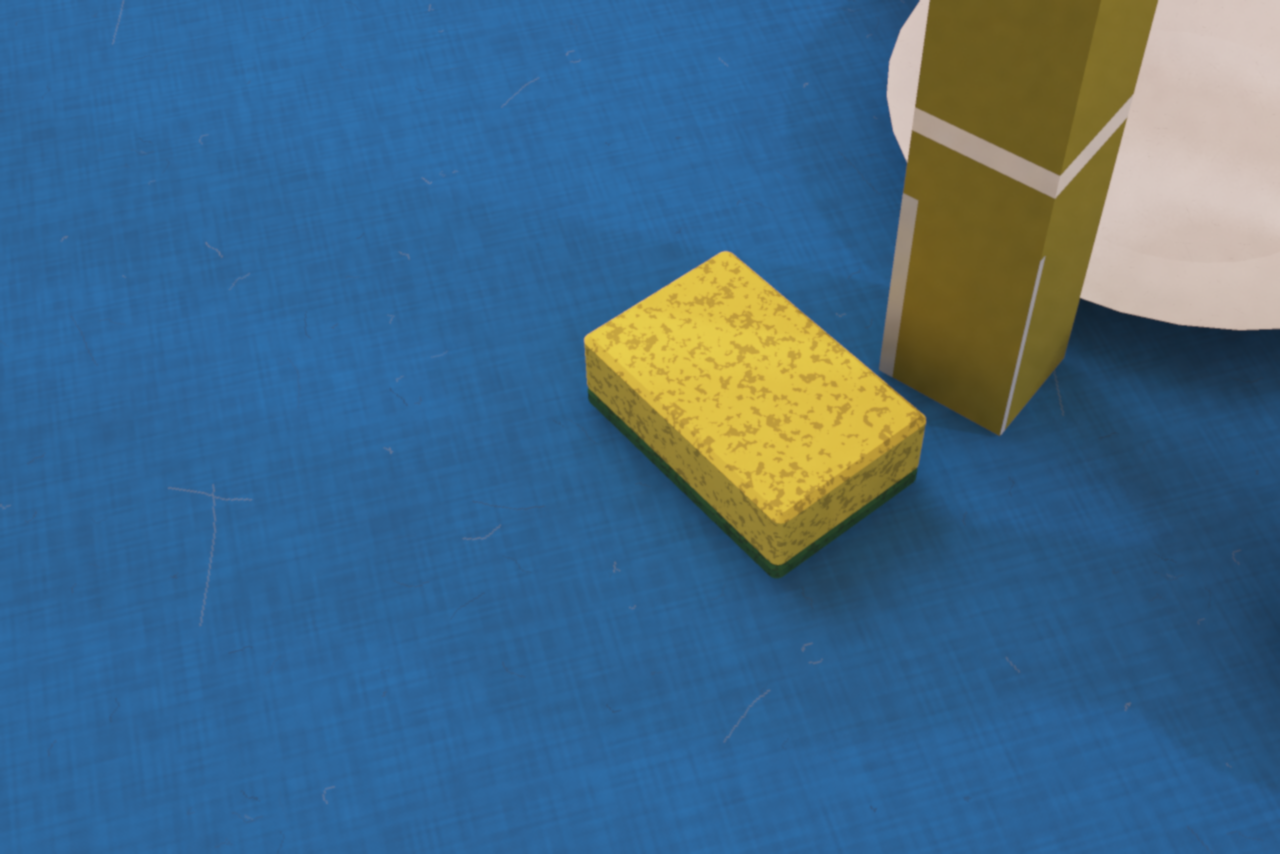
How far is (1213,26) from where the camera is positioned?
63.7cm

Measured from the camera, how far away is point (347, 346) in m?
0.557

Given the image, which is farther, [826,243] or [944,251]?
[826,243]

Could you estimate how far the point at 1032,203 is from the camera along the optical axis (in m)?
0.457

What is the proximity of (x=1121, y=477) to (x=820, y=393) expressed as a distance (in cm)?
9.6

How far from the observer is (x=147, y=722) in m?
0.475

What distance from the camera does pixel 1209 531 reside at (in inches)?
19.97

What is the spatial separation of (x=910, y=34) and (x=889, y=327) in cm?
13.8

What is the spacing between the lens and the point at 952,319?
508 mm

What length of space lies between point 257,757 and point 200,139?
0.247 m

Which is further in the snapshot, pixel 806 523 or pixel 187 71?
pixel 187 71

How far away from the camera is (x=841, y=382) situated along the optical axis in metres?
0.505

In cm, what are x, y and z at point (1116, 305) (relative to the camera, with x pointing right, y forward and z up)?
(14.5, 53.4, 3.7)

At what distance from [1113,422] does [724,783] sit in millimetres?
170

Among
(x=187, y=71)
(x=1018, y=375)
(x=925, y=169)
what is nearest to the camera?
(x=925, y=169)

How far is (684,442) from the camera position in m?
0.498

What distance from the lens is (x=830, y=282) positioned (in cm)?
57.0

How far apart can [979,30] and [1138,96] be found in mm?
209

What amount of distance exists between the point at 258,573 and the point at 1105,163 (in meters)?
0.263

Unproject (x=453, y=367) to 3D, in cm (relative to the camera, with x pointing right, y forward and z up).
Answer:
(-5.9, 55.1, 1.9)

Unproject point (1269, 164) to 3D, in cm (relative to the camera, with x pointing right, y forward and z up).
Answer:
(21.3, 59.4, 8.9)

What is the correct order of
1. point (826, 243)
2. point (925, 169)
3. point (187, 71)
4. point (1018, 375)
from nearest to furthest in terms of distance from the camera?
point (925, 169) < point (1018, 375) < point (826, 243) < point (187, 71)

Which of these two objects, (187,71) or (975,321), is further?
(187,71)
